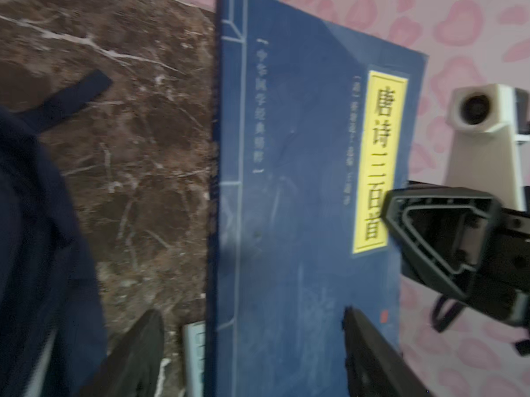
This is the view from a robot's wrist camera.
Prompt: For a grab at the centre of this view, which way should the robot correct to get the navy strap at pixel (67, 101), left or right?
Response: left

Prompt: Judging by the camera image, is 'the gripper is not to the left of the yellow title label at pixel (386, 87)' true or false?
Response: false

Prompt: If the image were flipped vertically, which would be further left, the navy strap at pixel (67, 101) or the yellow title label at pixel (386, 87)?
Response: the navy strap

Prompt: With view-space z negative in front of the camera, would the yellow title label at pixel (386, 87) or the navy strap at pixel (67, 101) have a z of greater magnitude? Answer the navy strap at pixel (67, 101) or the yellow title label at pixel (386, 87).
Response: the navy strap

